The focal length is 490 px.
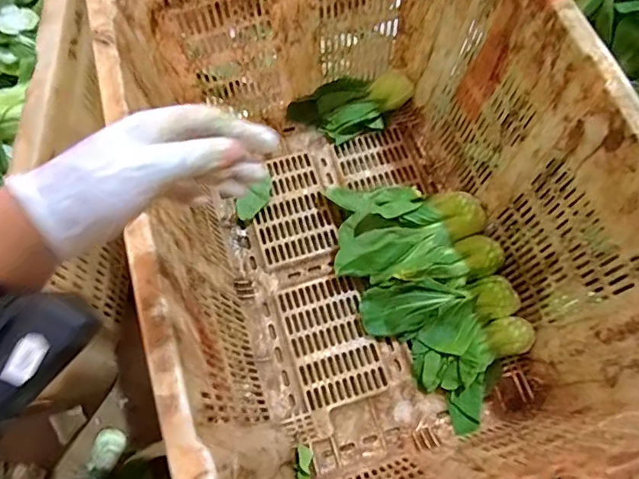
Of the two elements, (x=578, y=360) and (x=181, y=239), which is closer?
(x=181, y=239)

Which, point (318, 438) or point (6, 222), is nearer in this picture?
point (6, 222)

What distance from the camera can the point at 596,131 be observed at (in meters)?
0.491

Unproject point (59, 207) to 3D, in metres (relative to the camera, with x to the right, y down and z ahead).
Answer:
(-0.131, -0.016, 0.246)

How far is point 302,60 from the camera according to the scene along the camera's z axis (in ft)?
2.573

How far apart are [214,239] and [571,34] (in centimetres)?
52.0

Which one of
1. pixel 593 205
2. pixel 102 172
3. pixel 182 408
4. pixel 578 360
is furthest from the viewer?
pixel 578 360

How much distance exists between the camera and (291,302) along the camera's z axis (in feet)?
2.473

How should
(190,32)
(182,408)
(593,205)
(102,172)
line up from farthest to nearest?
(190,32) > (593,205) > (182,408) > (102,172)

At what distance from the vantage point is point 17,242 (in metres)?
0.258

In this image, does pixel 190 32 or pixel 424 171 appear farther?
pixel 424 171

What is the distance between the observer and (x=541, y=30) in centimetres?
52.7

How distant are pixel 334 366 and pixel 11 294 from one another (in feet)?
1.721

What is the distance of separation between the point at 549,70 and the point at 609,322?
0.287 metres

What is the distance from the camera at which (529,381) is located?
703 millimetres

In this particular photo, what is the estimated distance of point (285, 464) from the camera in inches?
25.68

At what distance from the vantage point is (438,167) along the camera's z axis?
836 millimetres

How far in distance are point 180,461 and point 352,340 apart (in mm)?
407

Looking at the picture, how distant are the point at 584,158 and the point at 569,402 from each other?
1.007 ft

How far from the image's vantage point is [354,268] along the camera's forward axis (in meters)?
0.723

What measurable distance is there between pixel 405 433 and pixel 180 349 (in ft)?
1.375

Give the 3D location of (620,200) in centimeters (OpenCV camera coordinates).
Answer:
(30.1, -3.9, 48.6)

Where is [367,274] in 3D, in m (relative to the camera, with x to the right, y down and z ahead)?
(0.071, 0.052, 0.722)
